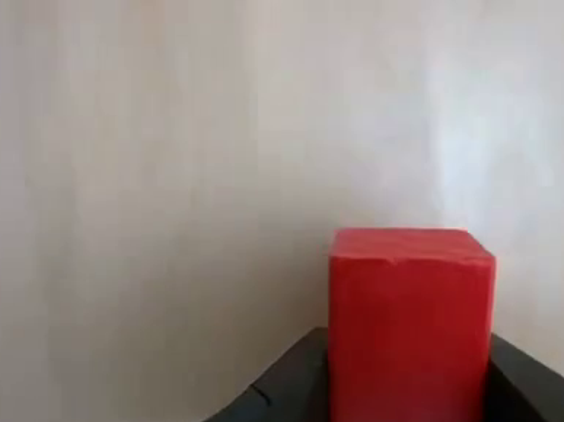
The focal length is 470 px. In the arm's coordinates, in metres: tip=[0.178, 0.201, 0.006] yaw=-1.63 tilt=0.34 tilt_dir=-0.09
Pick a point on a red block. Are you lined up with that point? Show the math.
Red block: at (411, 275)
Spot straight below the gripper: (399, 344)
Error right in the image ≈ -0.001 m
Error up in the image ≈ 0.017 m
Image right, in the arm's axes = (cos(yaw), sin(yaw)) = (cos(-1.63), sin(-1.63)) = (-0.059, -0.998)
Image up, in the arm's axes = (-sin(yaw), cos(yaw)) = (0.998, -0.059)
Move = error right × image right + error up × image up = -0.001 × (-0.059, -0.998) + 0.017 × (0.998, -0.059) = (0.017, 0.000) m
New position = tip + move = (0.178, 0.201) + (0.017, 0.000) = (0.195, 0.201) m
Distance to move = √(0.017² + 0.000²) = 0.017 m
Lined up (within 0.02 m)? 0.017 < 0.02, so yes
